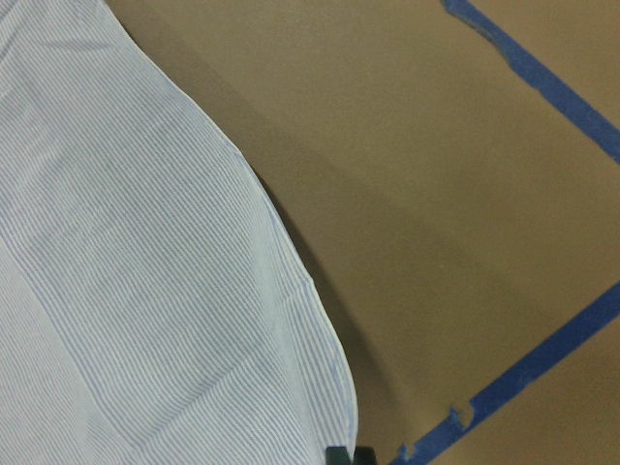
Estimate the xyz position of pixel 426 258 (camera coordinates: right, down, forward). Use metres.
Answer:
(0.054, 0.013, 0.208)

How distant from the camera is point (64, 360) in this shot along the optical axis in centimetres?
26.1

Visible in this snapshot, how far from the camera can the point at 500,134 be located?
0.201 metres

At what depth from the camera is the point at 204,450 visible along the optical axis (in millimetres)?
231

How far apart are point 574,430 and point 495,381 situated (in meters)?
0.036

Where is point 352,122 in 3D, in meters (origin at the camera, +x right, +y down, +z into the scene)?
(0.020, -0.054, 0.222)

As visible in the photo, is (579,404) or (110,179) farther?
(110,179)

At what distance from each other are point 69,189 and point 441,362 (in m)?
0.230

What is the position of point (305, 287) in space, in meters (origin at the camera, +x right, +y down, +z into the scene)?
(-0.003, 0.026, 0.209)

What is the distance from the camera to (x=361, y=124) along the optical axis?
0.221 meters

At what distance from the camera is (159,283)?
0.813 feet

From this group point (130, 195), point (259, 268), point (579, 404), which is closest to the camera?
point (579, 404)

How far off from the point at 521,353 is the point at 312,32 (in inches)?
7.23

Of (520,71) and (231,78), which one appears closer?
(520,71)

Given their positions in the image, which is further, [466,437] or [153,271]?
[153,271]

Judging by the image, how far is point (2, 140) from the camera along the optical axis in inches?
11.16

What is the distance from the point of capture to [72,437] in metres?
0.257

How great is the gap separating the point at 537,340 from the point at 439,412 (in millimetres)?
54

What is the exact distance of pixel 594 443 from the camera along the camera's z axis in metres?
0.184

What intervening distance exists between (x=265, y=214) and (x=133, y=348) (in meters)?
0.106

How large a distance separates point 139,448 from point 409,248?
0.179m

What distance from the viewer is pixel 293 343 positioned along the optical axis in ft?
0.643

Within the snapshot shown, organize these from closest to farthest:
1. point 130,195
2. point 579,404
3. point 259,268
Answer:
point 579,404 < point 259,268 < point 130,195
